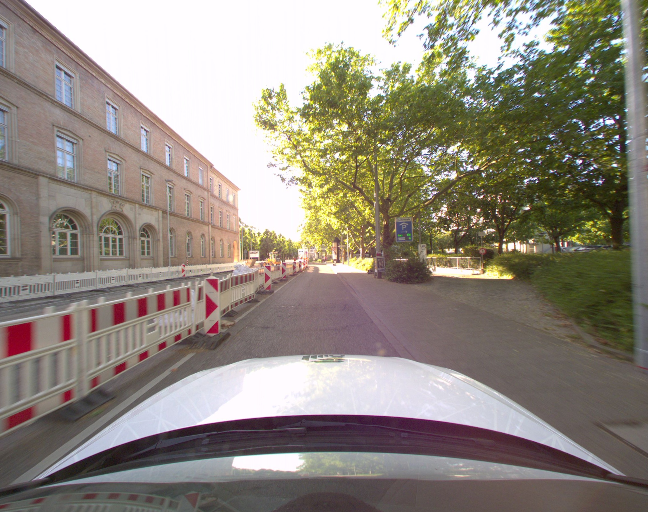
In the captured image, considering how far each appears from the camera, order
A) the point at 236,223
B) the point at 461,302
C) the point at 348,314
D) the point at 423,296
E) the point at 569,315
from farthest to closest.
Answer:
the point at 236,223 > the point at 423,296 > the point at 461,302 > the point at 348,314 > the point at 569,315

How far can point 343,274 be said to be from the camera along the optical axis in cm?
2096

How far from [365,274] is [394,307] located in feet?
38.8

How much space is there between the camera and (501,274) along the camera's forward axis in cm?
1457

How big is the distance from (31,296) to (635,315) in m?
17.3

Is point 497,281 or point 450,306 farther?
point 497,281

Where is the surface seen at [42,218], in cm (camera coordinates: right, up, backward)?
(-1403, 185, -1283)

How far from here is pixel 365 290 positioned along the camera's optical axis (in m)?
11.1

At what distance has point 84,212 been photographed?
1523cm

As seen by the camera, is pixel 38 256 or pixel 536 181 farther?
pixel 536 181

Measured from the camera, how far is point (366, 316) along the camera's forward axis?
6.78 metres

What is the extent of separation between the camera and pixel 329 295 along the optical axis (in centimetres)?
1032

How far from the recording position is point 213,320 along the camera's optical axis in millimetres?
4889

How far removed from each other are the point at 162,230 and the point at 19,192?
10.8m

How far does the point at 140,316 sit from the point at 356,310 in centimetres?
526

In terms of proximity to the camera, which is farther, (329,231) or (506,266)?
(329,231)

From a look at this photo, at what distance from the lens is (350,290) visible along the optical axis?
1210cm

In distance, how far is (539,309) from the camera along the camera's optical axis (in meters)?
6.37

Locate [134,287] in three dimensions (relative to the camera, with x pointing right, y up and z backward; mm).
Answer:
(-11419, -1867, -15599)

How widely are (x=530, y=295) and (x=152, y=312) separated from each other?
10.1 metres

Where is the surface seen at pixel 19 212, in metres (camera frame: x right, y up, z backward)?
(-14.14, 1.98, -11.90)

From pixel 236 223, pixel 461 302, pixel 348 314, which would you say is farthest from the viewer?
pixel 236 223

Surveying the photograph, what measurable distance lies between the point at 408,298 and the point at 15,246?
17.3 metres
